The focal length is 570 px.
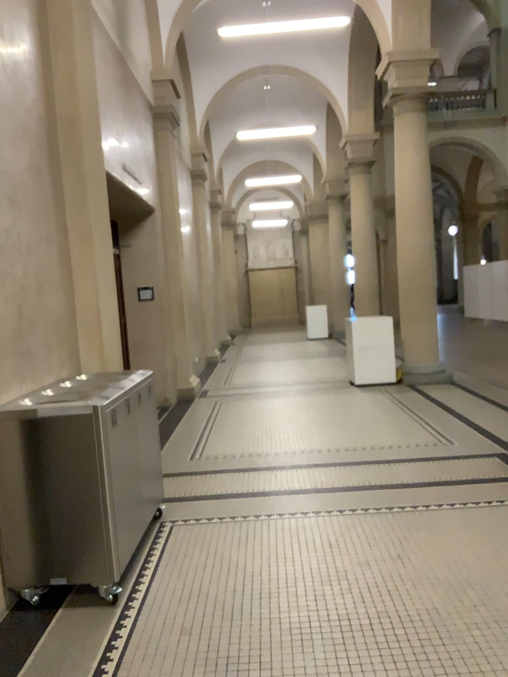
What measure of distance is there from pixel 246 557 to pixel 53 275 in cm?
214

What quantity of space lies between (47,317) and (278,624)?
2.25 metres

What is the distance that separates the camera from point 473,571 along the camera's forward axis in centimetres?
285

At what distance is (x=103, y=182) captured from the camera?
452cm

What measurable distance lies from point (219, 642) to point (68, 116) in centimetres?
358

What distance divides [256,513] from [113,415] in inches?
52.9

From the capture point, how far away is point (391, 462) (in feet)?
14.7

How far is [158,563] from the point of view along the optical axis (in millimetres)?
3158

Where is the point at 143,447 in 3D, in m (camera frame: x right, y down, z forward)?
(-0.68, 0.67, 3.46)

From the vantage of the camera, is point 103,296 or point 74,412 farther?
point 103,296

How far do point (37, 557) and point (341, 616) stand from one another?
4.94ft

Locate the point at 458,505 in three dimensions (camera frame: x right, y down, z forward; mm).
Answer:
(1315, 1094, 3686)

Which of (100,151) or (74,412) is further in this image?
(100,151)

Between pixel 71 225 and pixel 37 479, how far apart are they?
201cm

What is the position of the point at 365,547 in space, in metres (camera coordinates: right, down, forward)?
(0.62, 1.19, 3.19)

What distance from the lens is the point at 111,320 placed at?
4410 millimetres

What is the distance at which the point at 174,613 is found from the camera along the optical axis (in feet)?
8.79

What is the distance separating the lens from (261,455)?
16.1 ft

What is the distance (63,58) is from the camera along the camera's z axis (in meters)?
4.08

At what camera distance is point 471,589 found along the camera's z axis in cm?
269
